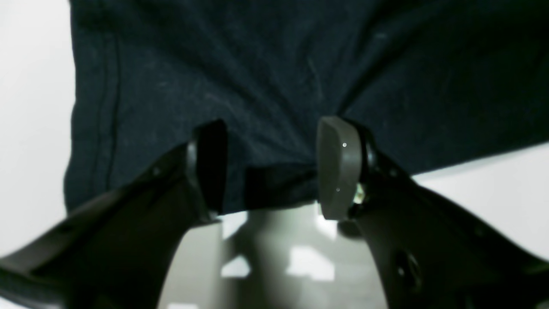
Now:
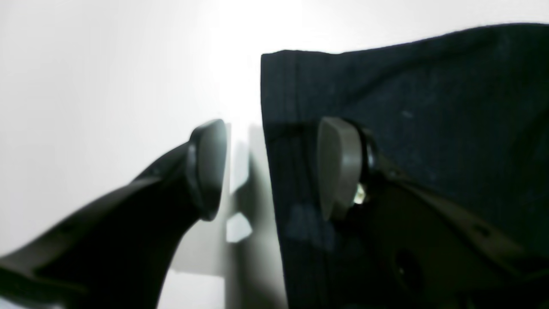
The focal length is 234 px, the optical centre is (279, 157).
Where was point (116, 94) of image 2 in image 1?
out of view
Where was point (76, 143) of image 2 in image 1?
out of view
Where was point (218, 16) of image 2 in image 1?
out of view
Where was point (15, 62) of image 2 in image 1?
out of view
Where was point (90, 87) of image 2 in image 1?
out of view
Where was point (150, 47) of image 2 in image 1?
out of view
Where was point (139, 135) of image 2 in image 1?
out of view
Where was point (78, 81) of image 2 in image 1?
out of view
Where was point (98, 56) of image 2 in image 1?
out of view
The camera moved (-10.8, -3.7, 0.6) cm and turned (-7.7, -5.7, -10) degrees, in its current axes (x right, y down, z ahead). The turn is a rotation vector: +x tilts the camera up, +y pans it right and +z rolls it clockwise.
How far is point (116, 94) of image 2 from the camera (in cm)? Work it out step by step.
Match in image 1: out of view, so can't triangulate
Depth by eye ~ 13.6 cm
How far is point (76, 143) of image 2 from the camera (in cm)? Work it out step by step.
Match in image 1: out of view, so can't triangulate
Depth by eye ~ 14.4 cm
